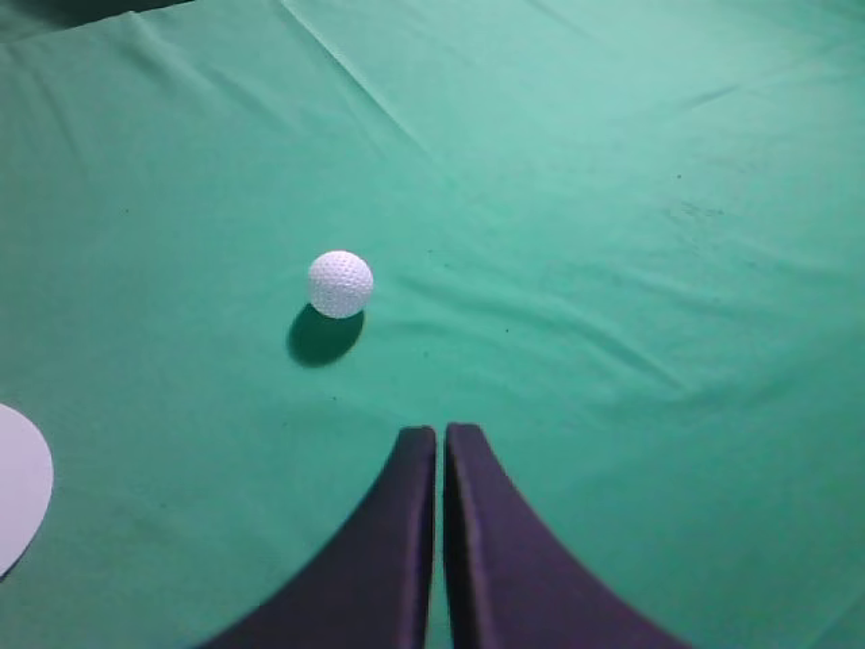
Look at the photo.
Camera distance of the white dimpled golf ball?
0.375 meters

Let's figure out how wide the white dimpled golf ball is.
0.035 meters

